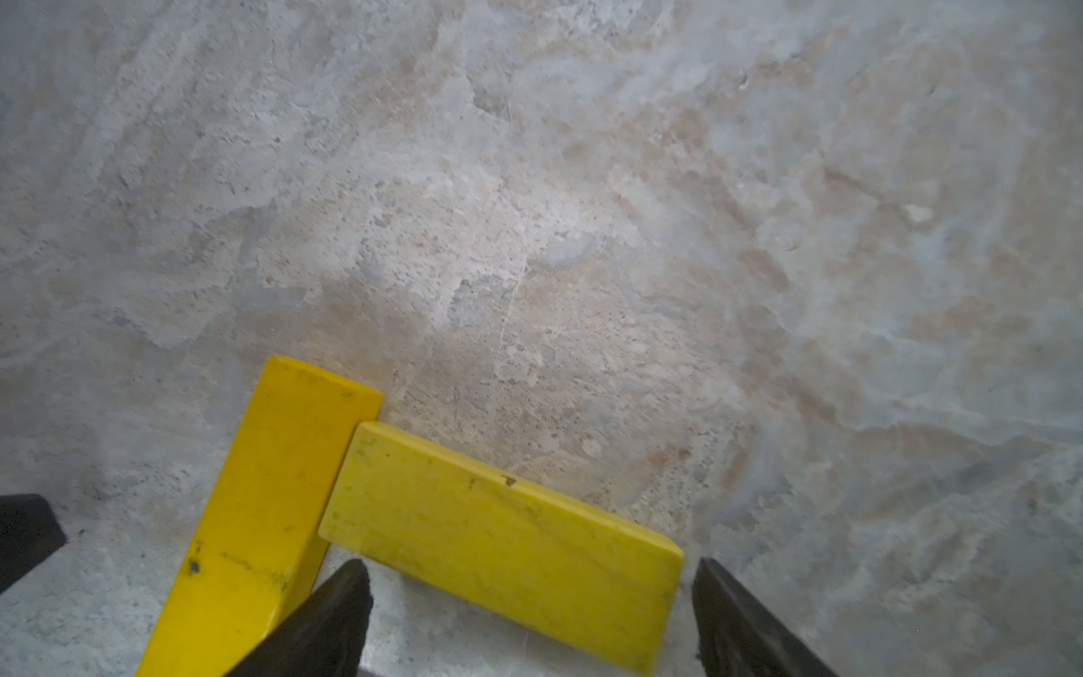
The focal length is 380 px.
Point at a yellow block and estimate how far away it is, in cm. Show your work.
Position in the image: (547, 560)
Edges: (338, 479), (669, 611)
Size in pixels = √((669 - 338)² + (611 - 479)²) = 356 px
Actual size ≈ 8.9 cm
Distance = focal length × actual size / size in pixels = 380 × 8.9 / 356 = 9.5 cm
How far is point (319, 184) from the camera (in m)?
0.13
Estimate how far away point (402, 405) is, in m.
0.12
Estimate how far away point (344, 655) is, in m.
0.08
